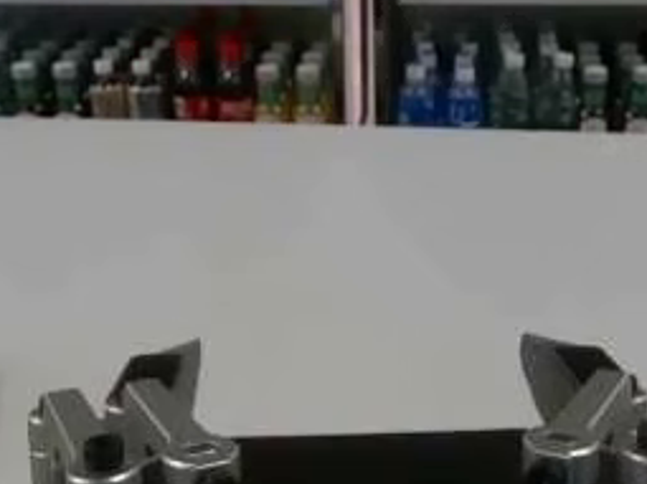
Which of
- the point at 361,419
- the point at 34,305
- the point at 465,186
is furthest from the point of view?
the point at 465,186

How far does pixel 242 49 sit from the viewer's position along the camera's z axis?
1.46 metres

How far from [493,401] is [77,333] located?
7.63 inches

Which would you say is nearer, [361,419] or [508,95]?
[361,419]

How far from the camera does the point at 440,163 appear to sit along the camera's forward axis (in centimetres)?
54.5

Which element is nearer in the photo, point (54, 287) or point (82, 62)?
point (54, 287)

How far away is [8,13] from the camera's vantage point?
1.70 meters

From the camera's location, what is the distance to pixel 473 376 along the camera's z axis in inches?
14.15

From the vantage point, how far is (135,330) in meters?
0.40

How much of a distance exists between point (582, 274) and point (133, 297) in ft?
0.74

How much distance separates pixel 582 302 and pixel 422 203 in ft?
0.41

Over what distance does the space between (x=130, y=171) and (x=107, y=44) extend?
1.16 meters

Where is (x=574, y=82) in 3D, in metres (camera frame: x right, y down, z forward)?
(0.426, -0.270, 1.391)

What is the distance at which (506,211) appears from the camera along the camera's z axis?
487 millimetres

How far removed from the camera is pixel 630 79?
1.35 meters

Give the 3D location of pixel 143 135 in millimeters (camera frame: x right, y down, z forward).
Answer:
(-126, -75, 603)

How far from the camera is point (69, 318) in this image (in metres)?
0.41

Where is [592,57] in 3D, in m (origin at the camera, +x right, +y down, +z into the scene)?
(0.467, -0.320, 1.422)

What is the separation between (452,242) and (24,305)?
0.730ft

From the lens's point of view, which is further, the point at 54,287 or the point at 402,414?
the point at 54,287

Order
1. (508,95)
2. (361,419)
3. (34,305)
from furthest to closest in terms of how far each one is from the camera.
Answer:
(508,95) > (34,305) > (361,419)

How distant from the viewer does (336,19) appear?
4.226ft

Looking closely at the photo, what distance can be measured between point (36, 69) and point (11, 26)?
0.24 metres
